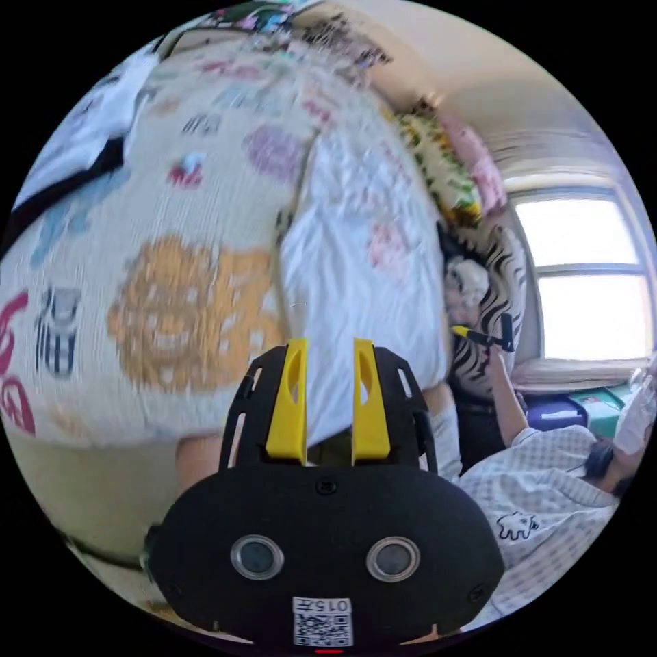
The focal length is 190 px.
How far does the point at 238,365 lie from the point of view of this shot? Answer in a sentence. The z-distance from the camera to the point at 238,365 is 18.5 cm.
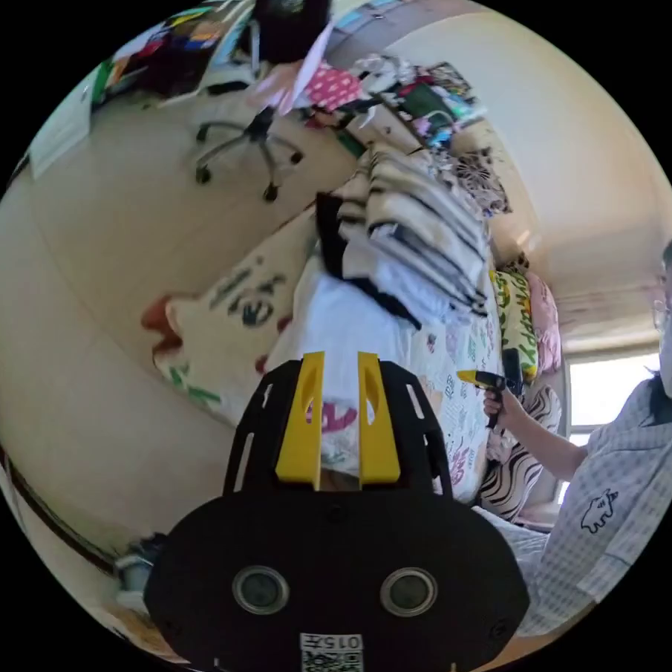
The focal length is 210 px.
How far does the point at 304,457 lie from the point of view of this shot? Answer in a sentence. The z-distance from the camera to the point at 304,457 is 6.3 cm.
